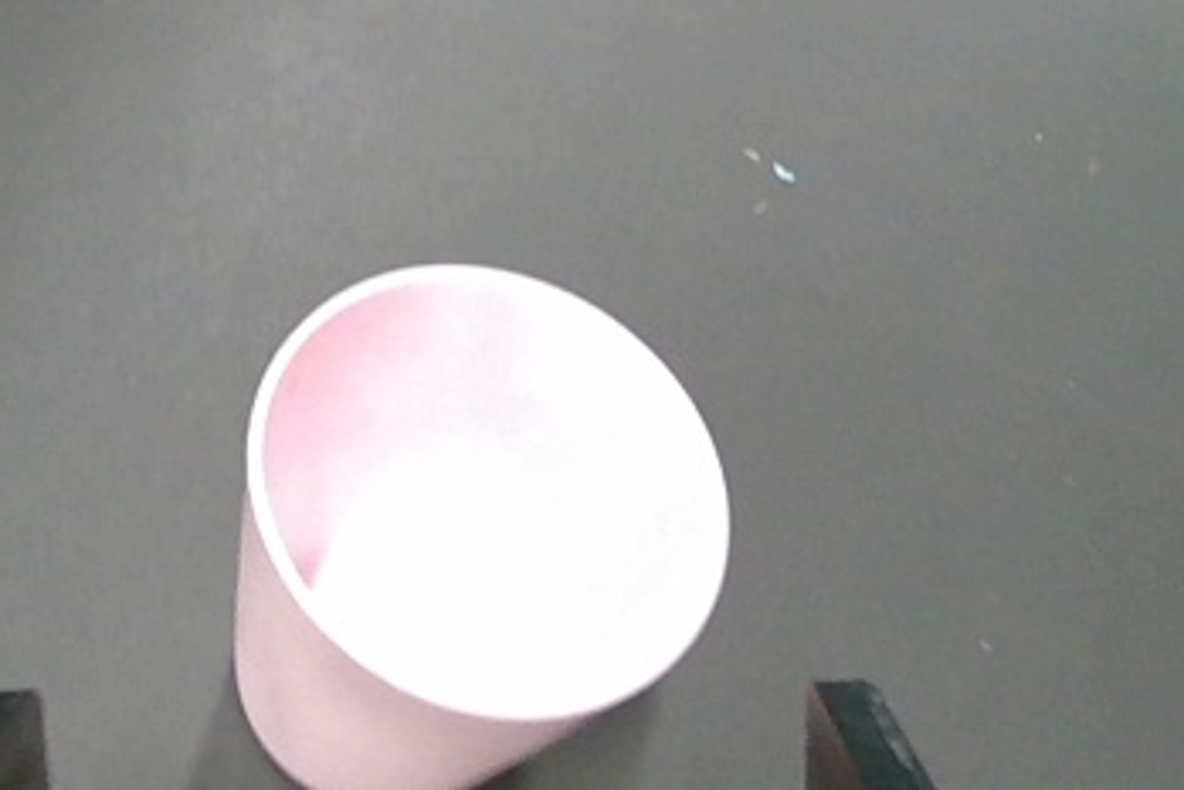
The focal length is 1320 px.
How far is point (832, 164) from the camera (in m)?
0.395
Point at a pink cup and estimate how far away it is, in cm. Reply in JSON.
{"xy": [412, 584], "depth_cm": 26.6}
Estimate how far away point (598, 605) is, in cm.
23.2
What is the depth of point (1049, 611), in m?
0.317
